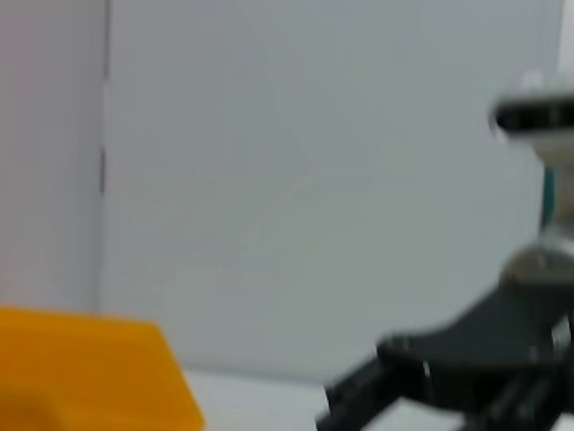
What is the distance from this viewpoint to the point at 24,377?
60.1 centimetres

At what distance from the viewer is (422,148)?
33.20 inches

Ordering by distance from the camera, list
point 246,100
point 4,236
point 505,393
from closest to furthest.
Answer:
point 505,393
point 4,236
point 246,100

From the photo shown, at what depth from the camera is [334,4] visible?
84.6 centimetres

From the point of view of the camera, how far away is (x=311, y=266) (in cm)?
87.9

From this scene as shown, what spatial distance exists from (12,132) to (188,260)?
0.218 meters

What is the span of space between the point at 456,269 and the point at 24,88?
0.388m

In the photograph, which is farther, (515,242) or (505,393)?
(515,242)

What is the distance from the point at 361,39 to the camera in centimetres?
84.4

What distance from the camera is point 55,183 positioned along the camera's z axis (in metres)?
0.833

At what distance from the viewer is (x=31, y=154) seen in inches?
31.17

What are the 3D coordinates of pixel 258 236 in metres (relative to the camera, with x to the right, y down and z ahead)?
(-0.026, 0.019, 0.888)

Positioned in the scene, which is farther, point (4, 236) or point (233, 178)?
point (233, 178)

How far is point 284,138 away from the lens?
0.871 metres

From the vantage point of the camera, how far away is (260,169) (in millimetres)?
880

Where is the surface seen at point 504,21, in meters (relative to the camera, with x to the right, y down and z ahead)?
(0.181, -0.161, 0.818)

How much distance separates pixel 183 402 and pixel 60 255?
0.312m

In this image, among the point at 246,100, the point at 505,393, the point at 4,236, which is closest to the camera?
the point at 505,393

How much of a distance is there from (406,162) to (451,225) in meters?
0.067

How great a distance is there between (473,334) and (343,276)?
417 mm

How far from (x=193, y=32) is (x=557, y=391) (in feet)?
1.807

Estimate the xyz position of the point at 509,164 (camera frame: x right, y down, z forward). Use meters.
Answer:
(0.189, -0.044, 0.830)
